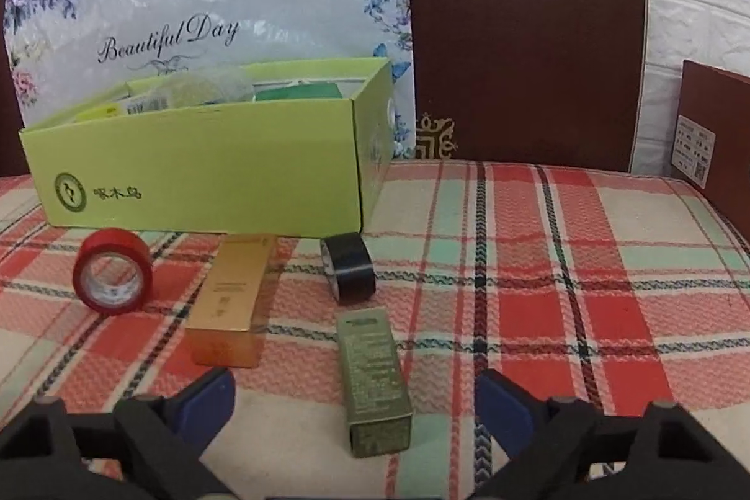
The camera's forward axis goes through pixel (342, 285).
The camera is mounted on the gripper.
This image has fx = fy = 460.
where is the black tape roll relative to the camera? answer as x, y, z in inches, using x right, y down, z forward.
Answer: [-0.1, 0.1, 8.9]
